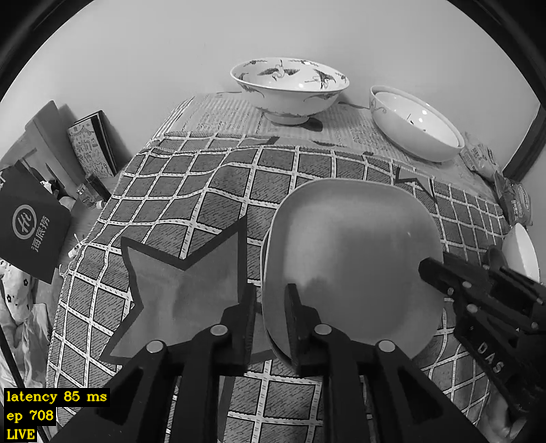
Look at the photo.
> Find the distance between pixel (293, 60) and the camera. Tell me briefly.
Maybe 285 millimeters.
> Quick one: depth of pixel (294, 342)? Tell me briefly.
76 millimeters or so.
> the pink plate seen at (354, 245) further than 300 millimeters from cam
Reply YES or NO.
NO
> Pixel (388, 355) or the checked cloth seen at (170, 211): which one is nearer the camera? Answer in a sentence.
Pixel (388, 355) is nearer.
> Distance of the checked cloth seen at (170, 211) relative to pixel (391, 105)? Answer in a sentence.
I get 433 millimeters.
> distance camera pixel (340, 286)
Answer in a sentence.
It's 140 millimeters away.
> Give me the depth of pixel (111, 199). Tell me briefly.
Somewhere near 216 millimeters.
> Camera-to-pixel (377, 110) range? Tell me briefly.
Roughly 253 millimeters.
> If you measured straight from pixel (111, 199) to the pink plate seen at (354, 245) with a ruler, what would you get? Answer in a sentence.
It comes to 285 millimeters.
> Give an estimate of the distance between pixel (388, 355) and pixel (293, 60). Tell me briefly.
approx 434 millimeters
